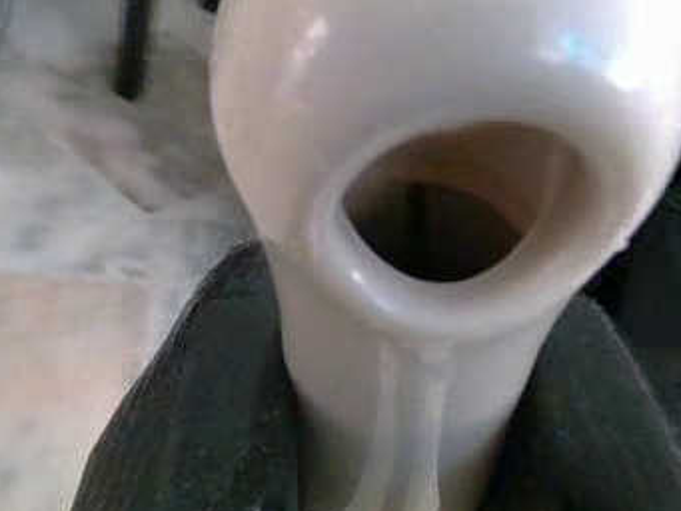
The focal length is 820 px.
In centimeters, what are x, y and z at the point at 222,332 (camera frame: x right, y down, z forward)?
(-1.0, 0.7, 7.2)

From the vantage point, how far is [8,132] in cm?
97.5

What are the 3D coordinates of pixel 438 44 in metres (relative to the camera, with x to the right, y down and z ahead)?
(0.009, -0.019, 0.071)

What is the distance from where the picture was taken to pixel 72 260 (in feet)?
2.97

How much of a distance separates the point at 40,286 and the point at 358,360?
0.88 metres

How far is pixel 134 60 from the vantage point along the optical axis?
3.297ft

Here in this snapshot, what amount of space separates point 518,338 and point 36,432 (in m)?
0.83

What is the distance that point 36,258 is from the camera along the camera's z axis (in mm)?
896

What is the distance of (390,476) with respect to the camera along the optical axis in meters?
0.07

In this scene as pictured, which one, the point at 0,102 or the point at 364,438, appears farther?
the point at 0,102

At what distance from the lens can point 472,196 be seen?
6.3 centimetres

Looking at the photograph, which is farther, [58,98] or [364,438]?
[58,98]

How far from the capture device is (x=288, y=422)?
65 mm

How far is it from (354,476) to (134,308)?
2.811 feet

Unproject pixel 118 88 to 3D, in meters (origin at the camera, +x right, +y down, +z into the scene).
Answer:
(-0.288, -0.217, 1.047)

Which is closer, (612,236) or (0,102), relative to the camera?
(612,236)

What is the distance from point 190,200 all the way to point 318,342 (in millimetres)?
955

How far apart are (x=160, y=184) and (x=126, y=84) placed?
149 millimetres

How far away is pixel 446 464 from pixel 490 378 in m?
0.01

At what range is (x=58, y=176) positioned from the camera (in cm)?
96.0

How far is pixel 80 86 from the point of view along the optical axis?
104.8 cm
